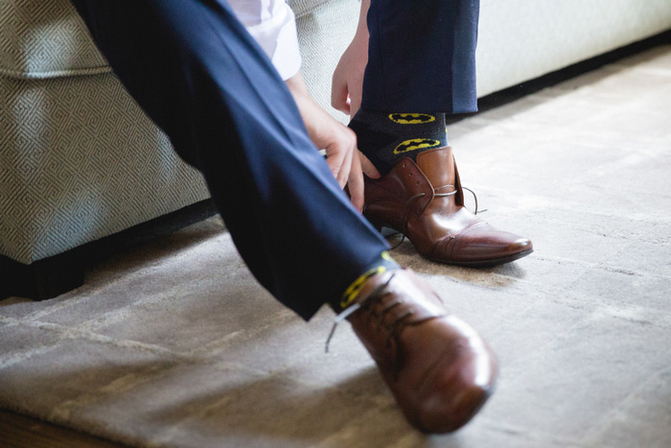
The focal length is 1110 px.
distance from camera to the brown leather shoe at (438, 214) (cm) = 129.4
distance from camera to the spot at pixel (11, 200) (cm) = 123.9
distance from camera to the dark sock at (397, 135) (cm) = 132.6
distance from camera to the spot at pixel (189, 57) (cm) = 101.2
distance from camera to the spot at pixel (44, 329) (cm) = 120.5
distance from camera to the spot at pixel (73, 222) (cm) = 128.3
